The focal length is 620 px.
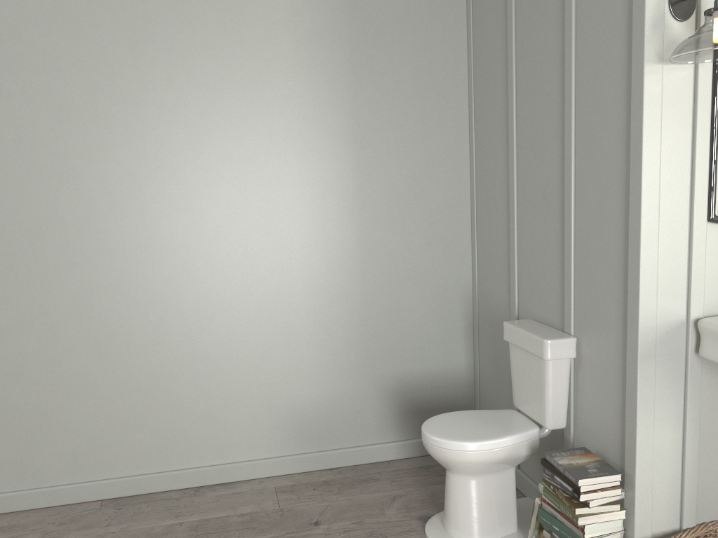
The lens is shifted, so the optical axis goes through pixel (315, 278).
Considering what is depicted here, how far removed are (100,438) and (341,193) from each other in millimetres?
1550

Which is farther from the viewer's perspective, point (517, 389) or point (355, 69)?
point (355, 69)

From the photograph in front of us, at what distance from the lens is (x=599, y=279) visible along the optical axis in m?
2.03

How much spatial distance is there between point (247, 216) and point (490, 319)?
47.4 inches

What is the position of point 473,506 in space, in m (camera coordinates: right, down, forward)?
(0.58, 0.84, 2.28)

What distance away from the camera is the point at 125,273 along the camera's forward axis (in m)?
2.70

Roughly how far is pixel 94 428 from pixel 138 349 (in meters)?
0.41

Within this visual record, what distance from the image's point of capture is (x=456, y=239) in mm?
2950

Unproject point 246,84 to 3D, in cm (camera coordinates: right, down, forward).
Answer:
(-30, -84, 268)

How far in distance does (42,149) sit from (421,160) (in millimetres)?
1652

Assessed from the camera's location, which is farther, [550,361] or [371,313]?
[371,313]

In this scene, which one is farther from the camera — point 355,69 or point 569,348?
point 355,69

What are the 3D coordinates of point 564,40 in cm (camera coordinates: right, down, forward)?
(84, -80, 208)

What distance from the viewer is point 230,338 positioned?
283cm

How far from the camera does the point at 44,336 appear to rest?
2682 mm

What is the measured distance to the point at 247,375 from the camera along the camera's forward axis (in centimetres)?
286

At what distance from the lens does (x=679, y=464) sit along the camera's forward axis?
6.37 ft

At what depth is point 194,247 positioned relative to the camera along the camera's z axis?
274cm

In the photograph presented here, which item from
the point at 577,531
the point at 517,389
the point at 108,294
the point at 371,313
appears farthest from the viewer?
the point at 371,313

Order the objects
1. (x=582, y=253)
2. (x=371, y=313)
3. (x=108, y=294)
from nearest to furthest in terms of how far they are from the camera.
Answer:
(x=582, y=253) → (x=108, y=294) → (x=371, y=313)

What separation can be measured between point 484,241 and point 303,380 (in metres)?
1.06

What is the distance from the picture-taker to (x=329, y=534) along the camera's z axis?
2431 mm

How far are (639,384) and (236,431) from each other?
173 centimetres
